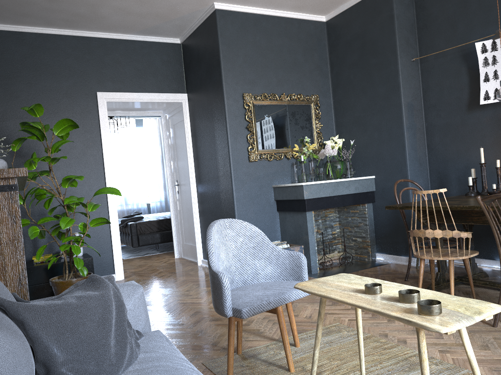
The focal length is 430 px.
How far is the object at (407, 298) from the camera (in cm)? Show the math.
Opposite edges: (365, 284), (441, 313)
Actual size: about 28.3 cm
Apparent size = sqrt((441 - 365)^2 + (313 - 284)^2) = 81 px
Depth = focal length * actual size / apparent size = 430 * 28.3 / 81 = 150.2 cm
